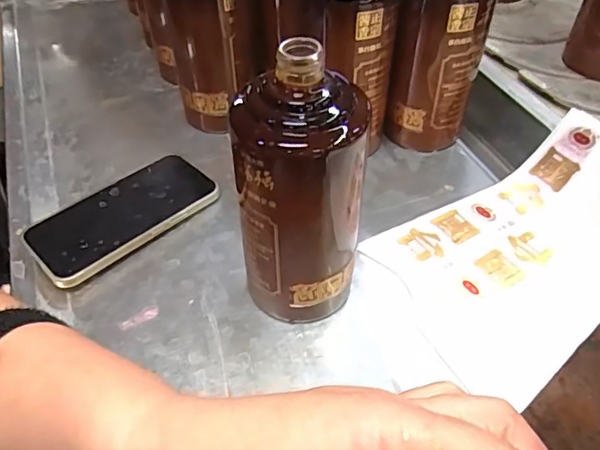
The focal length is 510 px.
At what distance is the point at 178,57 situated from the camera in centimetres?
65.8

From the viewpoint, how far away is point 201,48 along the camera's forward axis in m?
0.635

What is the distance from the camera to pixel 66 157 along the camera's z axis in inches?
19.80

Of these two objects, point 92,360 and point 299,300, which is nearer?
point 92,360

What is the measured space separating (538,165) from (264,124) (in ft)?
0.989

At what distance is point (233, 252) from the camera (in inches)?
16.56

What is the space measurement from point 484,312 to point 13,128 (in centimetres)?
47.8

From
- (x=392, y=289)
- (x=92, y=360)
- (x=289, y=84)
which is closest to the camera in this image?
(x=92, y=360)

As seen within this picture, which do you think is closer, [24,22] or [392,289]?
[392,289]

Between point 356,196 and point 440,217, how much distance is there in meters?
0.168

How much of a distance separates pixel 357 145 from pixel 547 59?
38.8 centimetres

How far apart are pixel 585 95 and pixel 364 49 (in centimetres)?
24.5

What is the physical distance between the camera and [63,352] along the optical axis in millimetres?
221

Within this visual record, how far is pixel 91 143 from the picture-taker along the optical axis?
529 millimetres

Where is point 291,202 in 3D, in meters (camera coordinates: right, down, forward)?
(-0.005, -0.012, 0.287)

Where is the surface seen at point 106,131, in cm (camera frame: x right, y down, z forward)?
(-20.6, -10.0, 54.1)

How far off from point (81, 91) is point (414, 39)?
381 millimetres

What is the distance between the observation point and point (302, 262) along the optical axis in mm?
326

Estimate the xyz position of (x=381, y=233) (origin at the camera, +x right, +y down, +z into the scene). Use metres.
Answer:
(0.069, 0.007, 0.434)

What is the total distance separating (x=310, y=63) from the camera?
25.9 centimetres

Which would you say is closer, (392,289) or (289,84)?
(289,84)

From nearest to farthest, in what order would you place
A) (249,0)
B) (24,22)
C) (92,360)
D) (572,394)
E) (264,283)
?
(572,394) < (92,360) < (264,283) < (249,0) < (24,22)

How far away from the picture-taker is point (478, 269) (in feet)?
1.337
